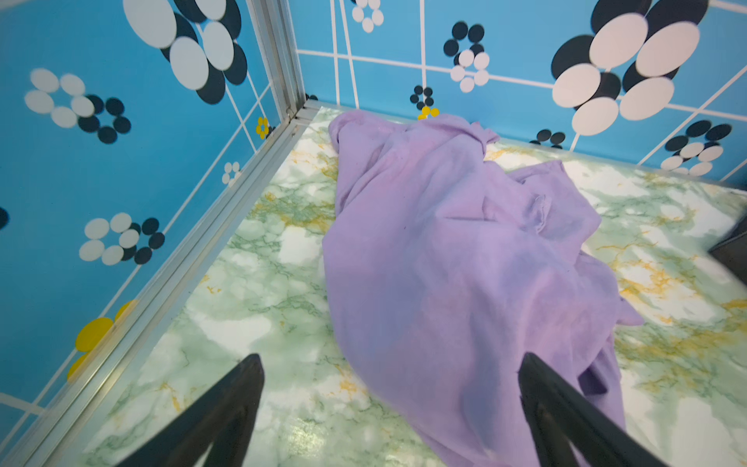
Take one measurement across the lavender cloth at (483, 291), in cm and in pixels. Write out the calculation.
Actual size ≈ 24.0 cm
Endpoints: (327, 284), (623, 299)
Apparent size = √((623 − 327)² + (299 − 284)²) = 296 px
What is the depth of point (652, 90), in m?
0.347
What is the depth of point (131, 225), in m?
0.258
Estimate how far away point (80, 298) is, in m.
0.229
